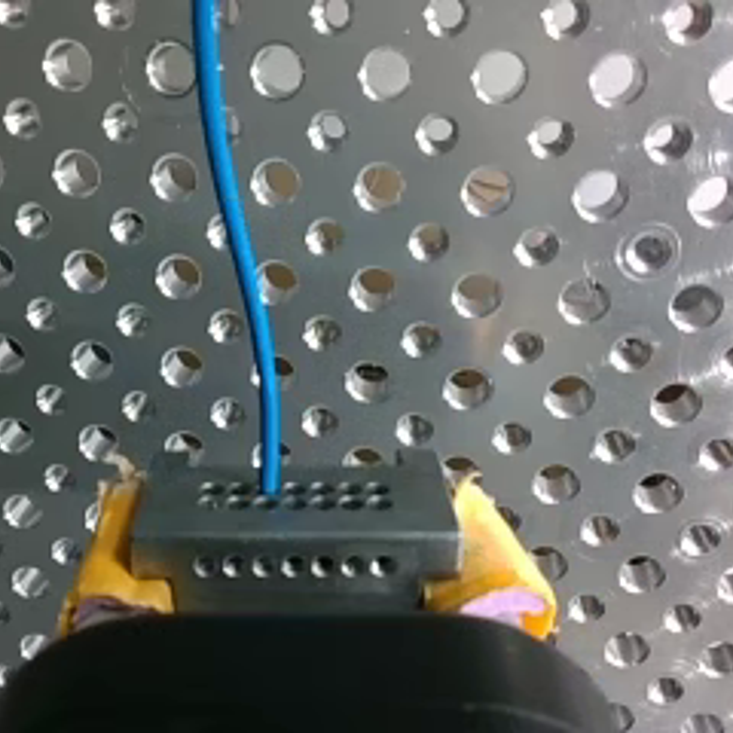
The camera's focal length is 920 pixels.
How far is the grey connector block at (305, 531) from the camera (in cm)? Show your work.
Physical size ≈ 4.1 cm
Edges: (132, 534), (456, 530)
Size in pixels = √((456 − 132)² + (534 − 530)²) = 324 px
Distance = focal length × physical size ÷ size in pixels = 920 × 4.1 ÷ 324 = 11.6 cm
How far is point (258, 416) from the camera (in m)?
0.196
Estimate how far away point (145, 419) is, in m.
0.204
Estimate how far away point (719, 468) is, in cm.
18.7
